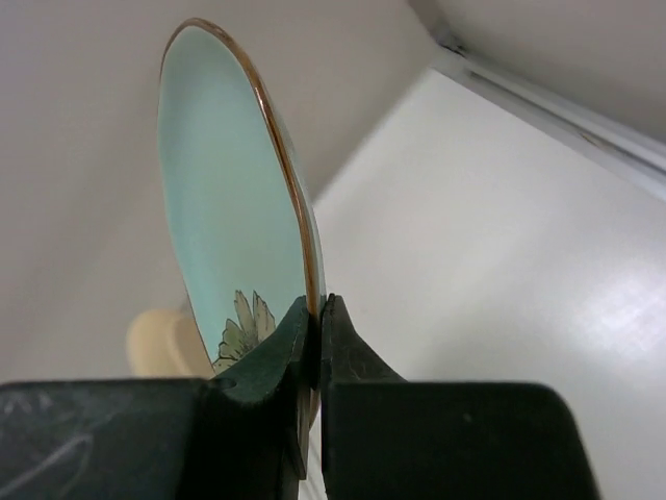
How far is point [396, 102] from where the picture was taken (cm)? 60.8 centimeters or so.
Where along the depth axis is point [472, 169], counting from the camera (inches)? Point [472, 169] sits about 18.5 inches away.
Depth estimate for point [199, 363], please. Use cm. 40.9 centimeters.
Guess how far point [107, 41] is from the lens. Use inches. Close to 17.9 inches.
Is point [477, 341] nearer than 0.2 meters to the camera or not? No
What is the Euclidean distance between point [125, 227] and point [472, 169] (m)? Somewhere around 0.487 meters.
